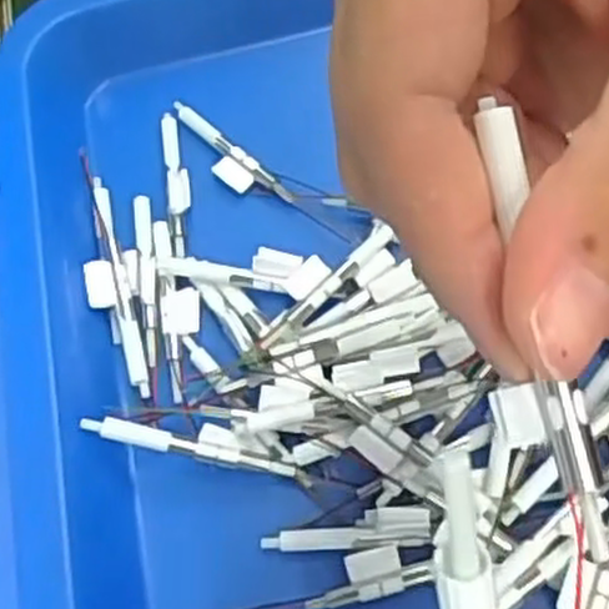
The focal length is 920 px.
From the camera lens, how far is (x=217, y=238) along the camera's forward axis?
306 mm

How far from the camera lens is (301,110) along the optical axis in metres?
0.321

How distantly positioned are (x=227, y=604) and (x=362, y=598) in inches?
1.44

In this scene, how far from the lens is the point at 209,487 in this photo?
0.924ft

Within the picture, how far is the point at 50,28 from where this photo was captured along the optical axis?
0.317 meters

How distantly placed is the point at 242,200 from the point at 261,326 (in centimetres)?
4.6

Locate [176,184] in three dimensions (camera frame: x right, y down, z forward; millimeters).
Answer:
(-43, -41, 311)

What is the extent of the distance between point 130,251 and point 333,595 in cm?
12.1

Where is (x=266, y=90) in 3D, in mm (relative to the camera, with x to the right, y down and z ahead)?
(-14, -77, 326)

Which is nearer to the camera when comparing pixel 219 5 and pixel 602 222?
pixel 602 222

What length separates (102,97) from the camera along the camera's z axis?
1.089 ft

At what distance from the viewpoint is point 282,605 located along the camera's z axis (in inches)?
10.47

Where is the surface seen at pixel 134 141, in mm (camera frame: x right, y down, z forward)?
(-59, -58, 325)

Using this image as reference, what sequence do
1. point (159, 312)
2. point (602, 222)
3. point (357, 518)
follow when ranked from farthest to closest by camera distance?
point (159, 312), point (357, 518), point (602, 222)

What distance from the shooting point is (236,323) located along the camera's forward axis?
292mm

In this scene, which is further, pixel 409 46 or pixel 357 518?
pixel 357 518

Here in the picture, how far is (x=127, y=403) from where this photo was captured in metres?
0.291

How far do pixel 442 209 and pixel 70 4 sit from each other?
0.245 m

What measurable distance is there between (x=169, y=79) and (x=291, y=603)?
0.592 ft

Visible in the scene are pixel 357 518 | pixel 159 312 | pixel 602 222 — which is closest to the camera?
pixel 602 222

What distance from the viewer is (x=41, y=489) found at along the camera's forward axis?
0.265m

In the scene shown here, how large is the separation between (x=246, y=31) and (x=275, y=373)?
0.132 meters
